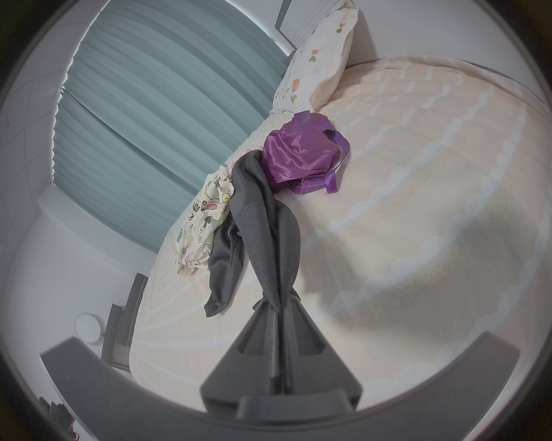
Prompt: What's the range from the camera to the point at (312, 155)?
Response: roughly 0.200 m

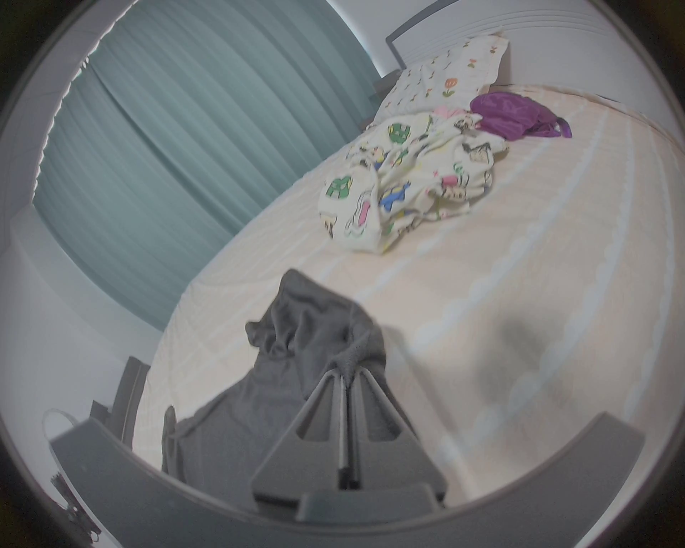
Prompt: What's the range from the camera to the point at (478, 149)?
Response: roughly 0.179 m

